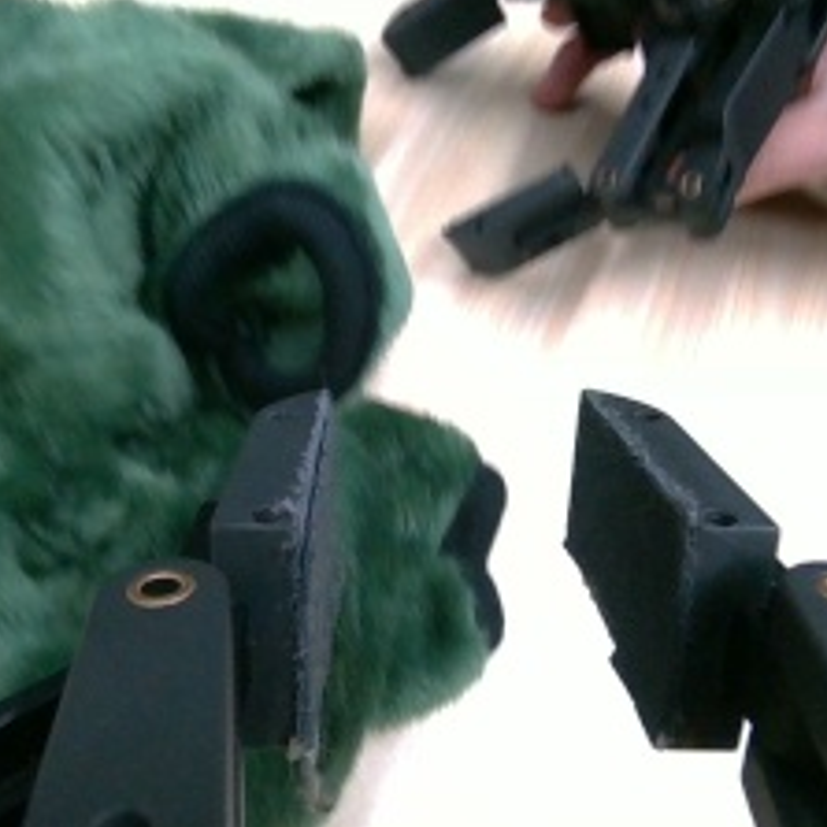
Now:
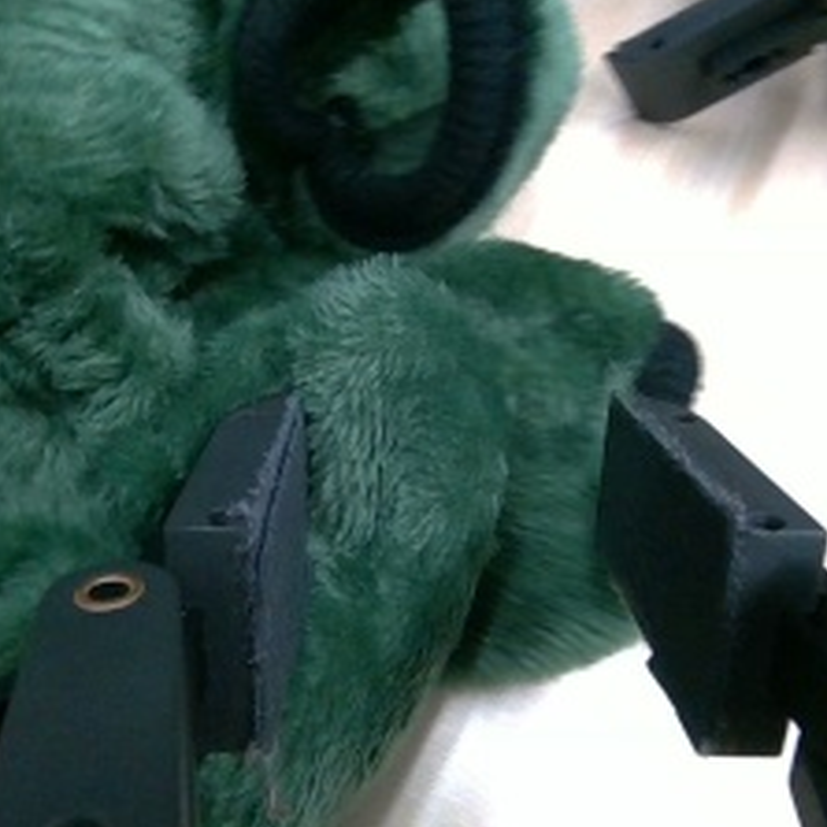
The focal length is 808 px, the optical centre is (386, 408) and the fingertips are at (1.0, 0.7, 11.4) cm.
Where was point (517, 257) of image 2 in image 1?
[376, 415]
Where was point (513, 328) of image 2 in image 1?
[376, 465]
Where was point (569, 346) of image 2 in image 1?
[412, 480]
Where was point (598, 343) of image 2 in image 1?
[433, 477]
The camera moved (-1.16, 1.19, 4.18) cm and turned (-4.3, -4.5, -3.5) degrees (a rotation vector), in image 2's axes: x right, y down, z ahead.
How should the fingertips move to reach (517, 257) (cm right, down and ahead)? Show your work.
In image 1: (376, 415)
Lens distortion: small
Corrected for the turn = (376, 415) rotated by (4.3, 4.5, 3.5) degrees = (441, 356)
Shift in y = 356 − 257 = 99 px
Pixels from centre = 356 − 408 = -52 px
Depth = (focal length × move down − pixels from centre × move ahead) / shift = (808 × 1.19 − (-52) × 4.18) / 99 = (961.52 − (-217.36)) / 99 = 1178.88 / 99 = 11.9 cm
Right of the camera = (x − centre x) × depth / focal length = (517 − 386) × 11.9 / 808 = 1.9 cm
Down from the camera = (y − centre y) × depth / focal length = (257 − 408) × 11.9 / 808 = -2.2 cm
Offset = (right, down, depth) − fingertips = (1.9, -2.2, 11.9) − (1.0, 0.7, 11.4) = (0.9, -2.9, 0.5) cm
Between the fingers? no
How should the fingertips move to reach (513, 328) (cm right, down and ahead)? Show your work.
In image 1: (376, 465)
Lens distortion: small
Corrected for the turn = (376, 465) rotated by (4.3, 4.5, 3.5) degrees = (438, 406)
Shift in y = 406 − 328 = 78 px
Pixels from centre = 406 − 408 = -2 px
Depth = (focal length × move down − pixels from centre × move ahead) / shift = (808 × 1.19 − (-2) × 4.18) / 78 = (961.52 − (-8.36)) / 78 = 969.88 / 78 = 12.4 cm
Right of the camera = (x − centre x) × depth / focal length = (513 − 386) × 12.4 / 808 = 1.9 cm
Down from the camera = (y − centre y) × depth / focal length = (328 − 408) × 12.4 / 808 = -1.2 cm
Offset = (right, down, depth) − fingertips = (1.9, -1.2, 12.4) − (1.0, 0.7, 11.4) = (0.9, -1.9, 1.0) cm
Between the fingers? no
